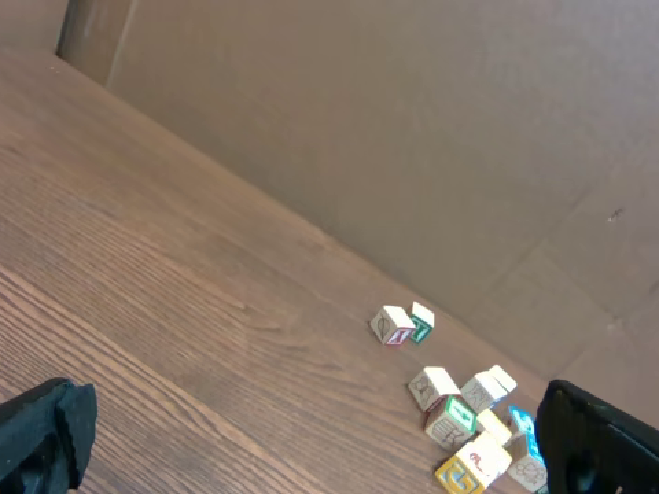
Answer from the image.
- est. distance the surface at <76, 376> to the surface at <363, 279>: 38.0 cm
- 3D dist the surface at <422, 299> to the surface at <225, 313>: 33.3 cm
- the surface at <397, 342> observed depth: 48.8 cm
- more distant of the surface at <361, 41> / the surface at <225, 313>: the surface at <361, 41>
- deeper of the surface at <76, 376> and the surface at <422, 299>: the surface at <422, 299>
